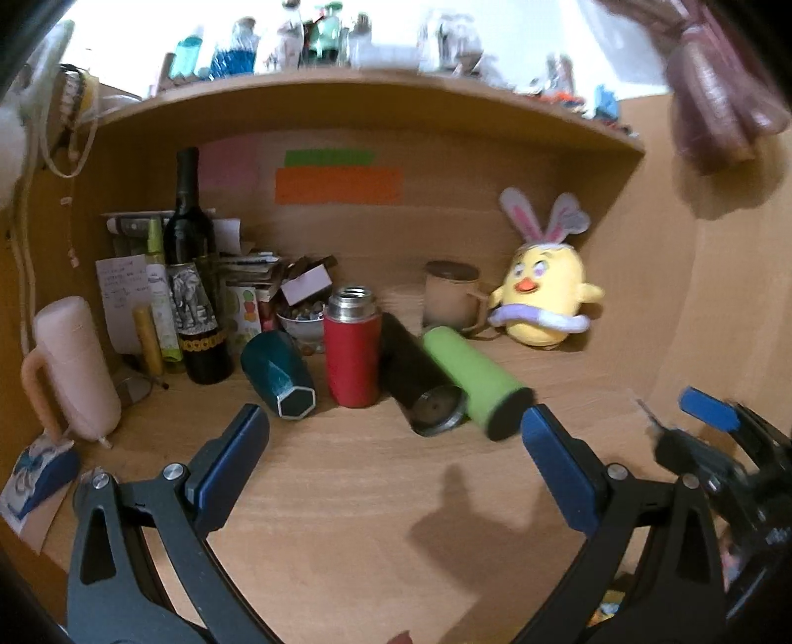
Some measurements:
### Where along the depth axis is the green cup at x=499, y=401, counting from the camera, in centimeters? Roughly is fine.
Approximately 26 centimeters.

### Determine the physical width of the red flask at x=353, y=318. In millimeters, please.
I'd estimate 57 millimeters.

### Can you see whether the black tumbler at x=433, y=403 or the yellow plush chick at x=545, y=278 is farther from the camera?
The yellow plush chick sits farther back.

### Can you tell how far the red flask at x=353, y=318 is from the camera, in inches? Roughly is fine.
It's about 12 inches away.

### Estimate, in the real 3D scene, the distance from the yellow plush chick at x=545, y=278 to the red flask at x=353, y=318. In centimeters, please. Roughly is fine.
Estimated: 32 centimeters.

